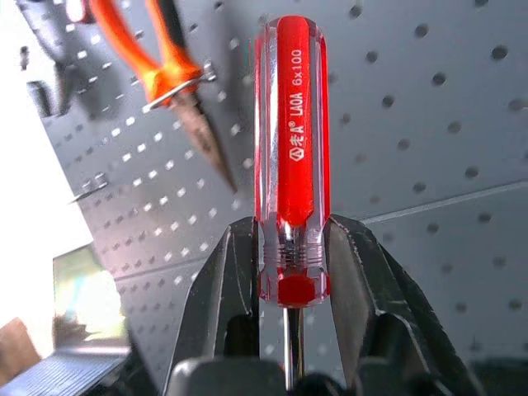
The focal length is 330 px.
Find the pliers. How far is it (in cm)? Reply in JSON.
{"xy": [169, 82], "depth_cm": 20.2}
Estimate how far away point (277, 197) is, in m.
0.100
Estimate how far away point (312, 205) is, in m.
0.099
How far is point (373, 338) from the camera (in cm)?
6.6
